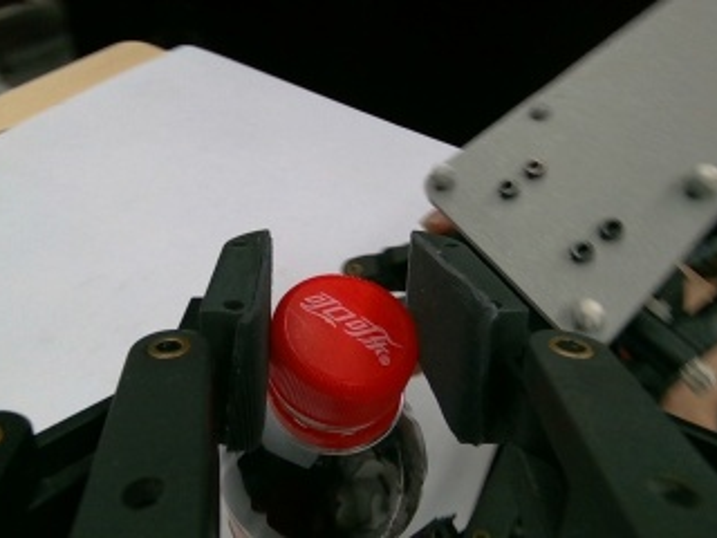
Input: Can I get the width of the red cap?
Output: Around 2.5 centimetres.
